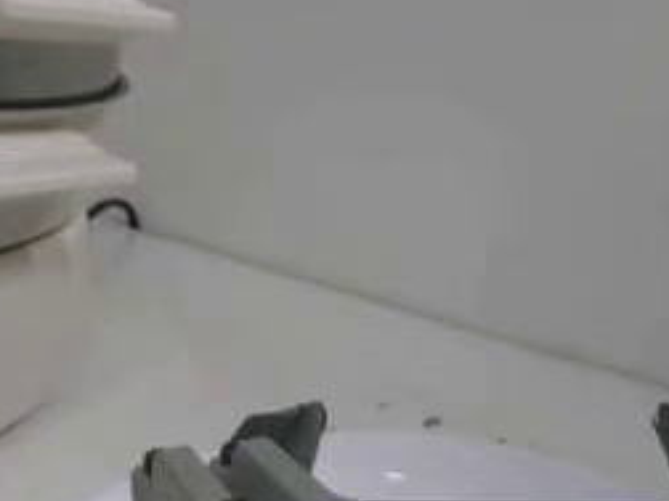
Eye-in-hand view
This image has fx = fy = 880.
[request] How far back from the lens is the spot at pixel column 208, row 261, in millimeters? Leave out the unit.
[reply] 675
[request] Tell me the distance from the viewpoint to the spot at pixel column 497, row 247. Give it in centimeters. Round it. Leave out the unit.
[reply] 61
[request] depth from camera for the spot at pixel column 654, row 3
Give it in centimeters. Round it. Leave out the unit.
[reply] 53
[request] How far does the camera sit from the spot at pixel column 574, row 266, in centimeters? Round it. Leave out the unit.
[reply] 59
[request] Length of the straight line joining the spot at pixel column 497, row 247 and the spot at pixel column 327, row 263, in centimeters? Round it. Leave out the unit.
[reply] 13
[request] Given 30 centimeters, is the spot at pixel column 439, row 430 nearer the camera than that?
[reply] no
